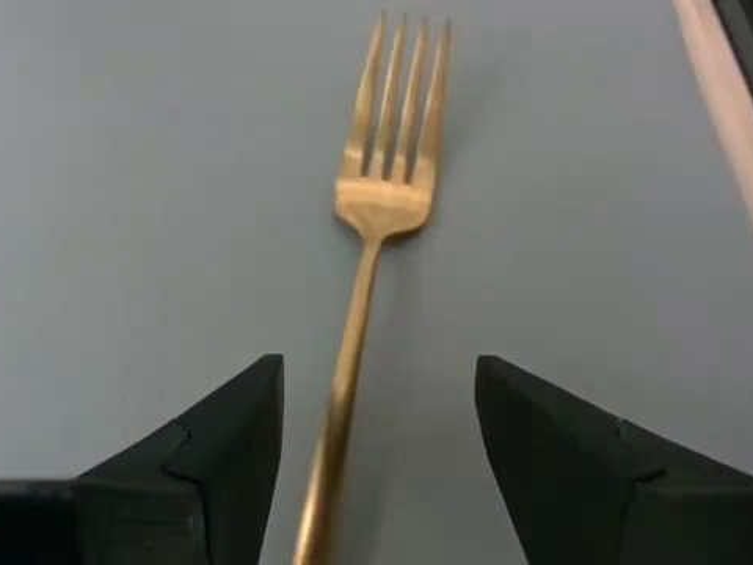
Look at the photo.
**Question:** how far should the hand go to the side and up or down to be in front of the gold fork
[cm] A rough figure will do.
**Answer:** right: 0 cm / up: 3 cm

**Question:** how far should the hand go to the side and up or down to be in front of the thin gold handle at (333, 446)
[cm] A rough figure will do.
**Answer:** left: 1 cm / down: 2 cm

**Question:** If the hand keeps moving straight where it points, how far until the fingertips are level with the gold fork (cm)? A rough figure will do.
**Answer:** roughly 4 cm

